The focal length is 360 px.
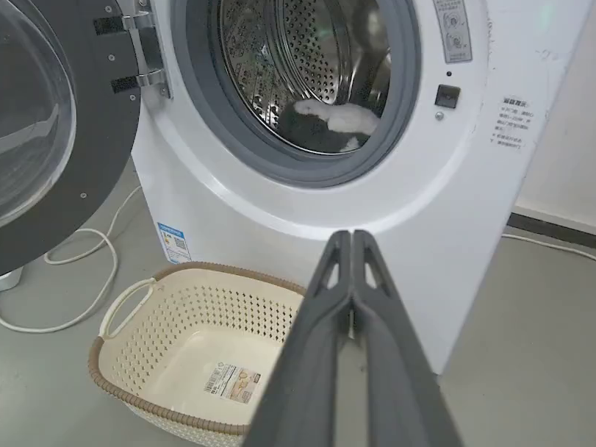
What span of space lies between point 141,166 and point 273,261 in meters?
0.289

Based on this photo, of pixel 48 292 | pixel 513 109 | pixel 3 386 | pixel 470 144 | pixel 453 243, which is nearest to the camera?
pixel 513 109

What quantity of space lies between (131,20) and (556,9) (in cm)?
49.0

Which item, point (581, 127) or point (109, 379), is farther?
point (581, 127)

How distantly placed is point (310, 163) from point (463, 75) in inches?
10.15

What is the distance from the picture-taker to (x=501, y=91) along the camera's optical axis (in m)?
0.311

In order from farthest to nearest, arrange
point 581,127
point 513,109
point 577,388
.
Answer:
point 581,127, point 577,388, point 513,109

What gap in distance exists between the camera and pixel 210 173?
24.31 inches

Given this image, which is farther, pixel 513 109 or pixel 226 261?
pixel 226 261

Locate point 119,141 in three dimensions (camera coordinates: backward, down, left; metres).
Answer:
(-0.531, -0.115, 0.248)

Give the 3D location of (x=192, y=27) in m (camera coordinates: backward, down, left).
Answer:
(-0.491, -0.261, 0.140)

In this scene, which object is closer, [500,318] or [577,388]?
[577,388]

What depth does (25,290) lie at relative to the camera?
0.831 metres

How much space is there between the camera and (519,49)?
0.942 feet

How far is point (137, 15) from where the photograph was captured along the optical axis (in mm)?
491

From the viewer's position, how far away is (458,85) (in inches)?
13.61

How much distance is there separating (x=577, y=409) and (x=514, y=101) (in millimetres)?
564

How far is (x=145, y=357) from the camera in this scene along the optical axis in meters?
0.617

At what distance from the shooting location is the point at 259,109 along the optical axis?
2.060 ft

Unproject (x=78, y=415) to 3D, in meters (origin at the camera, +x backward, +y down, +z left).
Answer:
(-0.605, 0.306, 0.349)

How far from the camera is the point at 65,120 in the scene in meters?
0.460

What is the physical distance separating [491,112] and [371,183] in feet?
0.574

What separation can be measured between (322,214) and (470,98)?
10.31 inches
